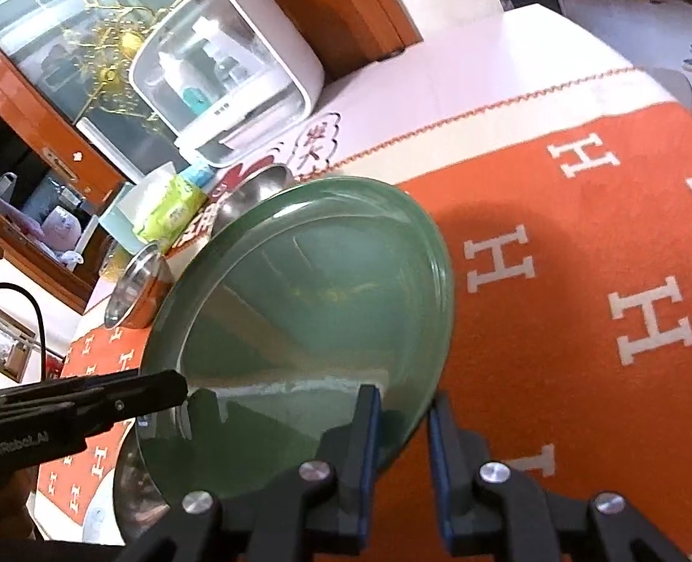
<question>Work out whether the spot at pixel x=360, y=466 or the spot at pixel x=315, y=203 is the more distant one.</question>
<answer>spot at pixel x=315, y=203</answer>
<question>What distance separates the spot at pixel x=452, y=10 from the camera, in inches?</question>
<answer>20.3</answer>
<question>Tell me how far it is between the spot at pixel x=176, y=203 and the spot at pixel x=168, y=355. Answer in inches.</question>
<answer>18.5</answer>
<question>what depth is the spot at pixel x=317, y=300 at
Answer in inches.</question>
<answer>6.6</answer>
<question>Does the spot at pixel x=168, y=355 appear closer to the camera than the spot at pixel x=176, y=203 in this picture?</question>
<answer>yes</answer>
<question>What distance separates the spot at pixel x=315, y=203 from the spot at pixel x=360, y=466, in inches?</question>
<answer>5.6</answer>
